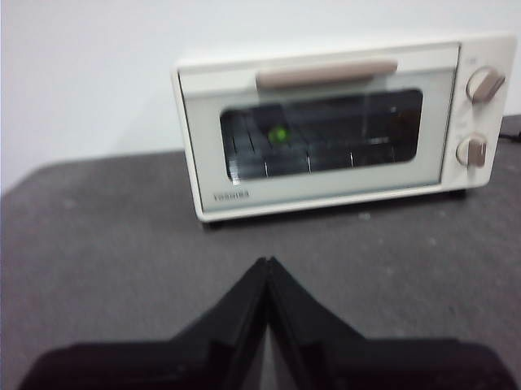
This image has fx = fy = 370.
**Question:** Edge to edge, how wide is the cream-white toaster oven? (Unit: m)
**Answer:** Around 0.176 meters, I'd say.

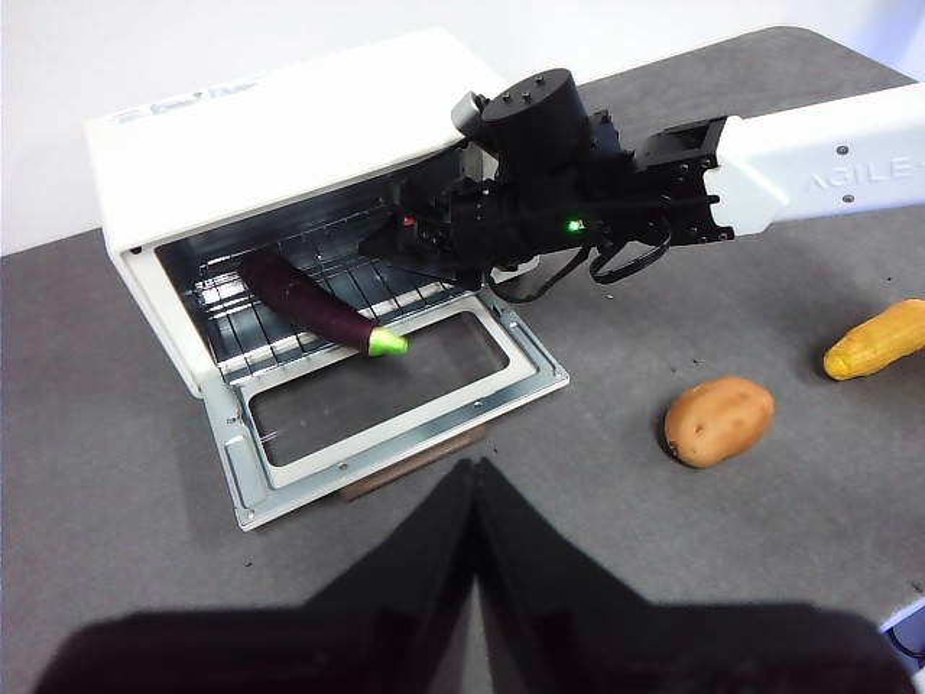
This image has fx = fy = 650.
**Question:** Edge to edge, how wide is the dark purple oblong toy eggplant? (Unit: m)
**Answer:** Around 0.036 meters, I'd say.

